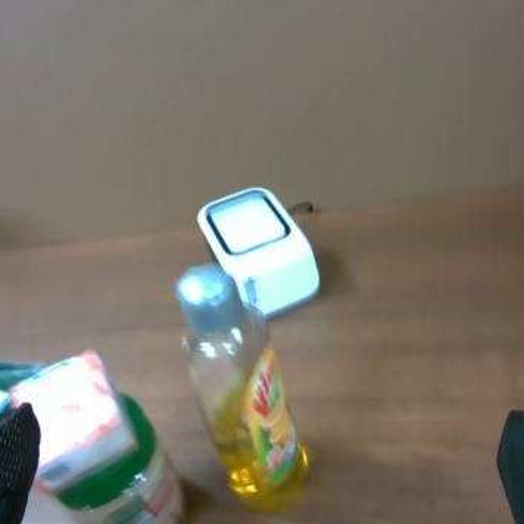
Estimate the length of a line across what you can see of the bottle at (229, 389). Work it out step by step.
Physical size ≈ 4.8 cm
Opposite edges: (199, 399), (280, 374)
Size in the image = √((280 − 199)² + (399 − 374)²) = 85 px
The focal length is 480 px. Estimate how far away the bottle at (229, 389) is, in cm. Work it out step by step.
Distance from the camera = focal length × physical size / size in the image = 480 × 4.8 / 85 = 27.1 cm
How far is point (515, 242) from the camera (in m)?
0.494
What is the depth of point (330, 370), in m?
0.400
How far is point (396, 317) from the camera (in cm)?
43.8
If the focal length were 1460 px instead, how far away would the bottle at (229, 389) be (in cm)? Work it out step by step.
Distance from the camera = focal length × physical size / size in the image = 1460 × 4.8 / 85 = 82.4 cm
